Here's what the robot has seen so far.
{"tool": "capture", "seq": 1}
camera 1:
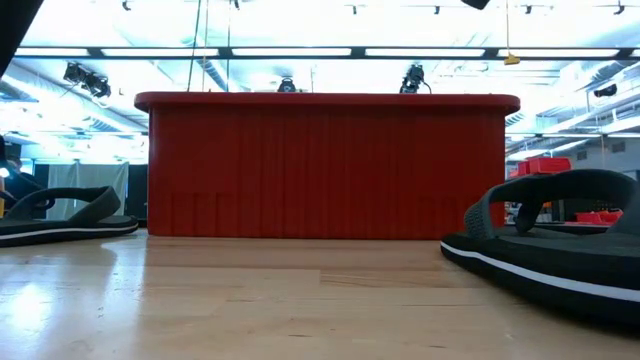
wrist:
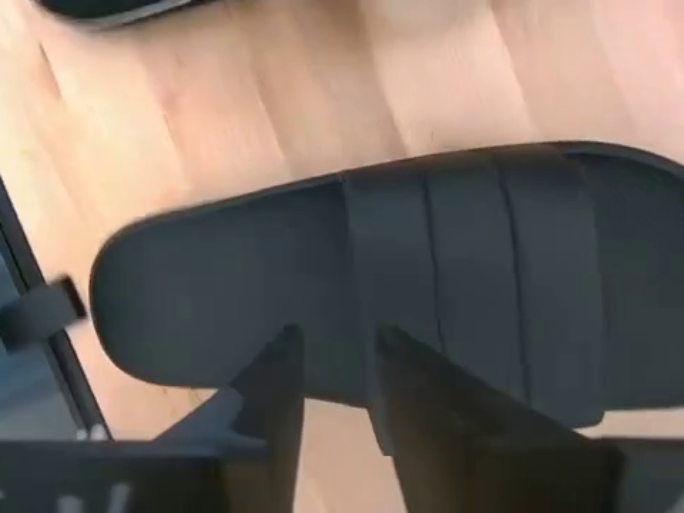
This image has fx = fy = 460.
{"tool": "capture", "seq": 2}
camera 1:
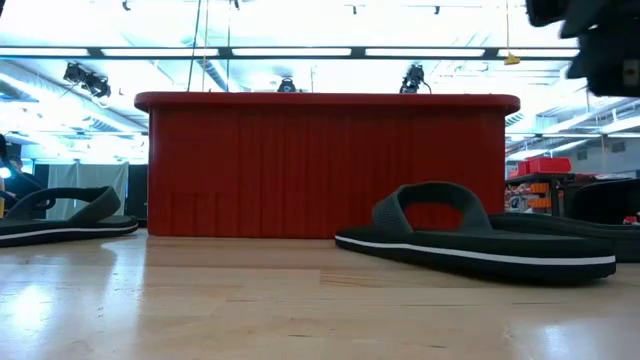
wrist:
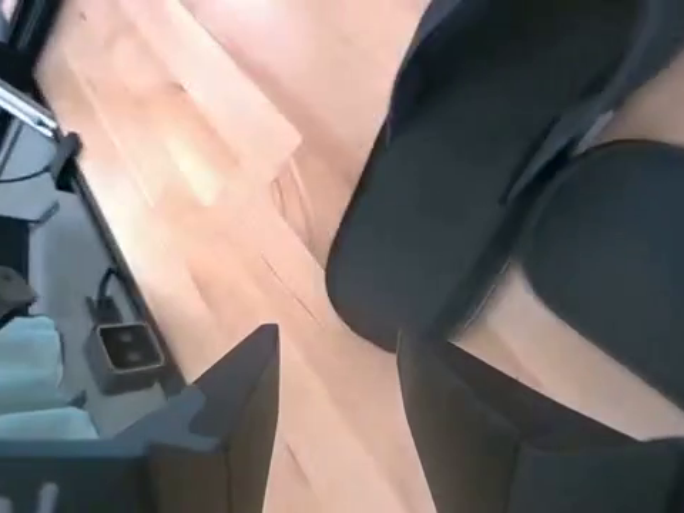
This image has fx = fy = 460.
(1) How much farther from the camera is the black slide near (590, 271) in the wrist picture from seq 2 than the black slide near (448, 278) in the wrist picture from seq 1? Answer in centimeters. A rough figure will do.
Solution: 6 cm.
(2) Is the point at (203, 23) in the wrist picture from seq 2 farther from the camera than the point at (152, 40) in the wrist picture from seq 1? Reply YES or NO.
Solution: YES.
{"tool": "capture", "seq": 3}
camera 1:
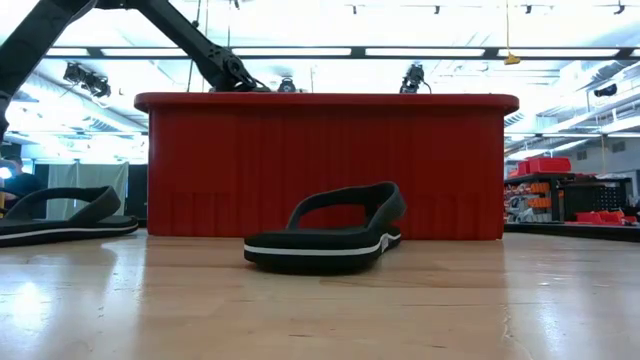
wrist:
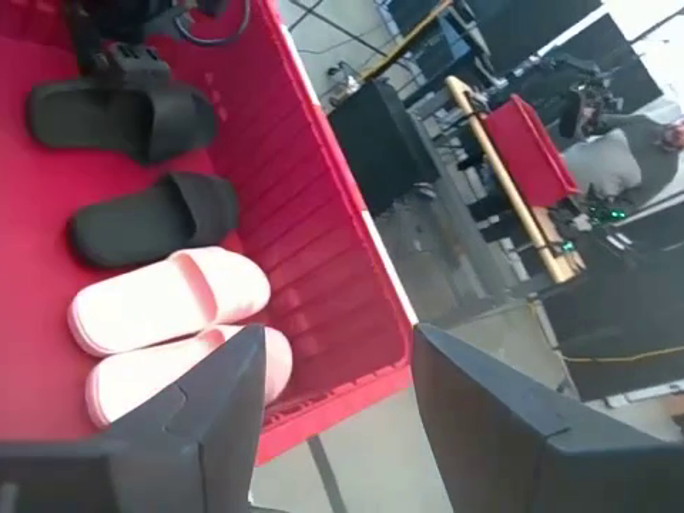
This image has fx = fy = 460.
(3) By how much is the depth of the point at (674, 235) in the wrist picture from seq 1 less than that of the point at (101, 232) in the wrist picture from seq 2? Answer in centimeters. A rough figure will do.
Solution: 26 cm.
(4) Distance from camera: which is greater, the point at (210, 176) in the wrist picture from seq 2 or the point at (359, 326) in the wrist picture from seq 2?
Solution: The point at (210, 176) in the wrist picture from seq 2.
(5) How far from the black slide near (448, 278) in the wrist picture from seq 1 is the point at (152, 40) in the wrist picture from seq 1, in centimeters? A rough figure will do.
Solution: Roughly 16 cm.
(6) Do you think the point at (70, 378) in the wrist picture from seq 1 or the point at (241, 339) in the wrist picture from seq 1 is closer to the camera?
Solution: The point at (241, 339) in the wrist picture from seq 1.
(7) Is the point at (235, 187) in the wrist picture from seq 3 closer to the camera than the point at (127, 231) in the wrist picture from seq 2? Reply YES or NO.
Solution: NO.
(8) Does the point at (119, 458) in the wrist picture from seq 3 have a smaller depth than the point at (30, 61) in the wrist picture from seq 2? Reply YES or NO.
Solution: YES.
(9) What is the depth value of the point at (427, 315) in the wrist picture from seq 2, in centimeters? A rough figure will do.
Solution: Roughly 23 cm.
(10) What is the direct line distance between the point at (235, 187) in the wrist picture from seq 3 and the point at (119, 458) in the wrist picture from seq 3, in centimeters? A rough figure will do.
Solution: Roughly 61 cm.
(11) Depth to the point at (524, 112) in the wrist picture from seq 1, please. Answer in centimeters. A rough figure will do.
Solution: Roughly 17 cm.
